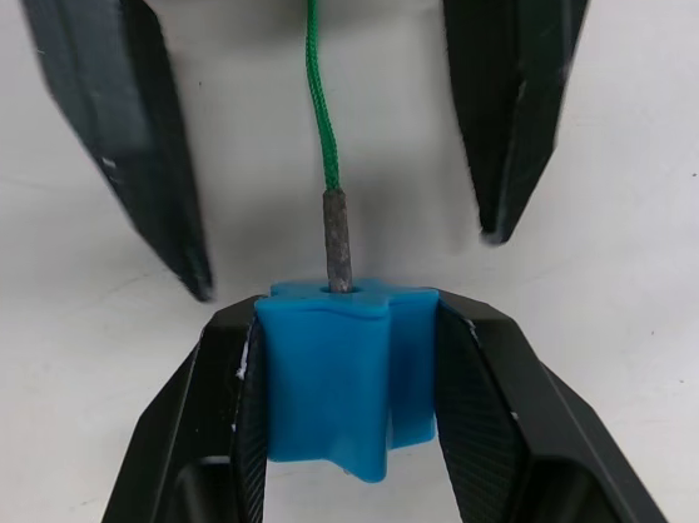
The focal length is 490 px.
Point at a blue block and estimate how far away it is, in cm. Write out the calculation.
Pixel: (350, 357)
Edges: (346, 294), (346, 469)
Apparent size = 469 - 294 = 175 px
Physical size ≈ 3.0 cm
Distance from the camera = focal length · physical size / apparent size = 490 · 3.0 / 175 = 8.4 cm
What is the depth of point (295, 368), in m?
0.08
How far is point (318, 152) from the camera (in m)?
0.10
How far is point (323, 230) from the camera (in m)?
0.10
